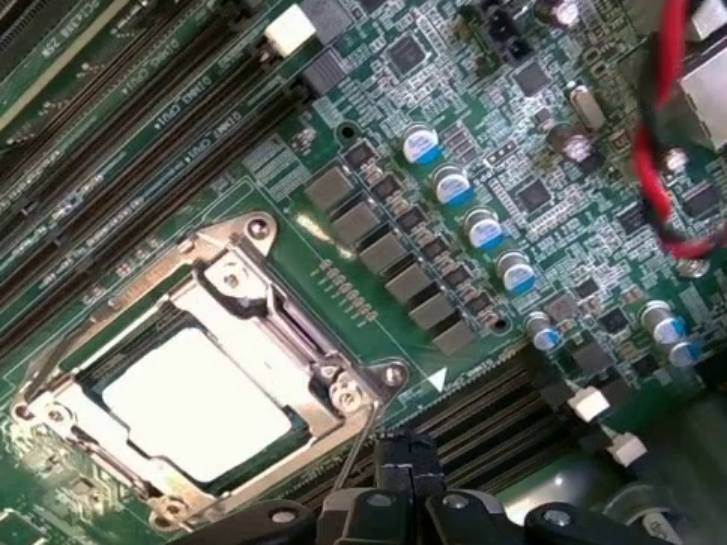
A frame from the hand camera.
Which one is closer to the lens, the cpu located at column 199, row 401 or the green motherboard located at column 376, row 108, in this image? -> The green motherboard
How far do you reckon the green motherboard located at column 376, row 108 is from the cpu located at column 199, row 401? No need to be exact. -> ~9 centimeters
Tell me the depth offset from the surface at column 263, row 107 to the surface at column 691, row 370. No need to be exact. -> ~4 centimeters
Length of the straight line joining the surface at column 398, row 236 and the surface at column 263, row 107? No need to be exact. -> ~4 centimeters
camera to the surface at column 445, row 395 distance pls
No need to be exact. -> ~17 centimeters
How far into the scene is the surface at column 125, row 66, counting from the camera? No need to be exact. -> ~13 centimeters
Which one's nearer, the surface at column 398, row 236 or the surface at column 224, row 512? -> The surface at column 398, row 236
Looking at this photo, what's the depth of the surface at column 568, row 104? No need to be exact. -> ~14 centimeters
